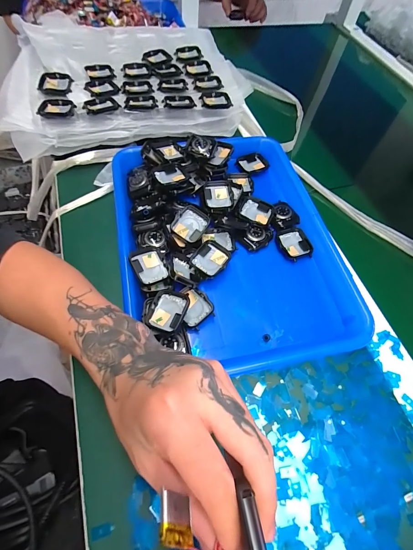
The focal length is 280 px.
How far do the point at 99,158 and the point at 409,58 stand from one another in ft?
2.40

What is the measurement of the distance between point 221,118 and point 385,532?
0.51m

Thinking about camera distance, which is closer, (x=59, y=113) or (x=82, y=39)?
(x=59, y=113)

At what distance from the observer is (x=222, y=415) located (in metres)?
0.15

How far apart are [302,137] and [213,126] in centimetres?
69.6

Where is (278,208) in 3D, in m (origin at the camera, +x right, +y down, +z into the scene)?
(0.096, -0.088, 0.369)

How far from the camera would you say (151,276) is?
305mm

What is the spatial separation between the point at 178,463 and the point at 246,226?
268 mm

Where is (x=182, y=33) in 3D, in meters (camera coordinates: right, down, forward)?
(-0.045, -0.453, 0.520)

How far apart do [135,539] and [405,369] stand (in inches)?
11.68

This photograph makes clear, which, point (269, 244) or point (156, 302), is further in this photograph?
point (269, 244)

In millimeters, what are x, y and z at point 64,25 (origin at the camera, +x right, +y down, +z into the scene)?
(-258, -454, 505)

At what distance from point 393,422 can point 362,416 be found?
2.8cm

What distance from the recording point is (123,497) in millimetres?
232

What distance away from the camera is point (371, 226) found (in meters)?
0.39

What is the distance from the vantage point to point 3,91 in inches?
15.91

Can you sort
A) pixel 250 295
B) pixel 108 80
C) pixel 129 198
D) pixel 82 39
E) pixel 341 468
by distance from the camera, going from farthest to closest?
pixel 82 39
pixel 108 80
pixel 129 198
pixel 250 295
pixel 341 468

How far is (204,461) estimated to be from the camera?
131 millimetres

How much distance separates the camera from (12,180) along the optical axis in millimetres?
1377

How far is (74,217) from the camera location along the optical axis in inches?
15.08

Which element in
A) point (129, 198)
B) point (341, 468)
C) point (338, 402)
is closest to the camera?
point (341, 468)

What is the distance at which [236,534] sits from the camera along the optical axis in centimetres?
13.5
